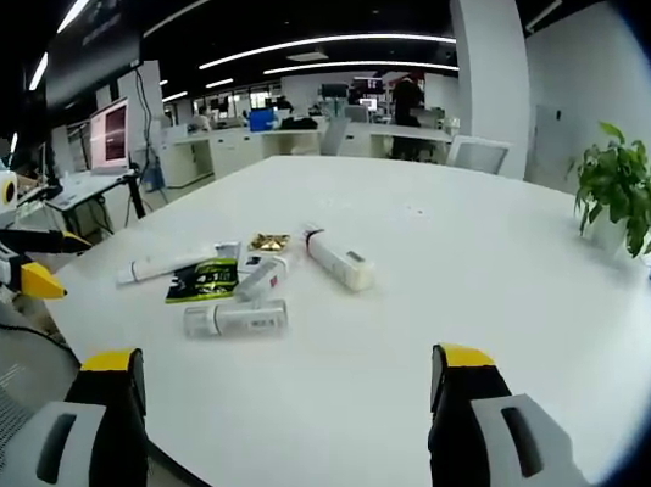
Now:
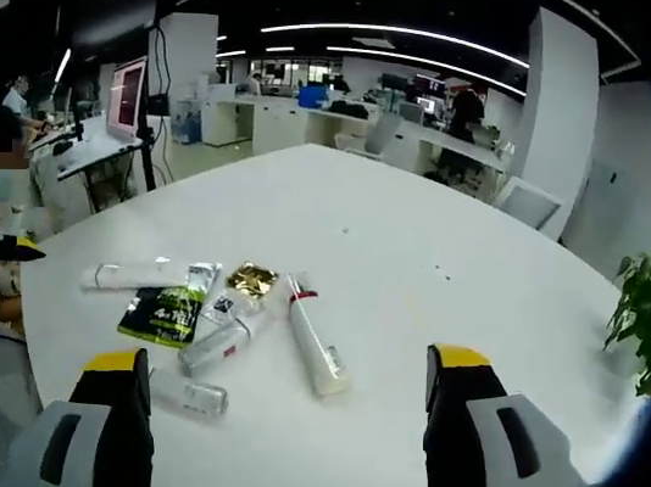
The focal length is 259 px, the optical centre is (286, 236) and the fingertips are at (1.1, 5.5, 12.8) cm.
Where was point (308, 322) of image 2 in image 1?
[326, 247]
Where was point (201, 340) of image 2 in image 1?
[248, 277]
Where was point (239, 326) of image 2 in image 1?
[276, 261]
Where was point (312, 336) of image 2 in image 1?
[332, 255]
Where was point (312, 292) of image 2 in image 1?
[321, 229]
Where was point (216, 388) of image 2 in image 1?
[276, 301]
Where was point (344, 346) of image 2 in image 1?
[359, 250]
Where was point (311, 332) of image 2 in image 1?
[330, 252]
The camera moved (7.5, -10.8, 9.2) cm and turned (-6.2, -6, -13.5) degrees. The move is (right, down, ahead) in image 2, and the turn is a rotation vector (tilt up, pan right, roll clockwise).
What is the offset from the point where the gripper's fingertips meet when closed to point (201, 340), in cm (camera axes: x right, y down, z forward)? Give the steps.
In image 1: (248, 277)
Lens distortion: too large to triangulate
Estimated depth ≈ 26.0 cm
Right of the camera ≈ -9.4 cm
Down from the camera ≈ 11.5 cm
From the fingertips = (right, down, depth) − fingertips = (-9.4, 11.5, 26.0) − (1.1, 5.5, 12.8) = (-10.5, 6.0, 13.2) cm
Between the fingers? no
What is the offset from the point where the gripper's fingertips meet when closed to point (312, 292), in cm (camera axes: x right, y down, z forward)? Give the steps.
In image 1: (321, 229)
Lens distortion: small
Without the rotation = (321, 229) rotated by (6.2, 6, 13.5) degrees = (353, 212)
Parallax in y = 212 − 292 = -80 px
Pixels from centre = 212 − 236 = -24 px
Depth = (focal length × move down − pixels from centre × move ahead) ÷ parallax = (259 × (-10.8) − (-24) × 9.2) ÷ (-80) = (-2797.2 − (-220.8)) ÷ (-80) = -2576.4 ÷ (-80) = 32.2 cm
Right of the camera ≈ 3.3 cm
Down from the camera ≈ 7.1 cm
From the fingertips = (right, down, depth) − fingertips = (3.3, 7.1, 32.2) − (1.1, 5.5, 12.8) = (2.2, 1.6, 19.4) cm
Between the fingers? no
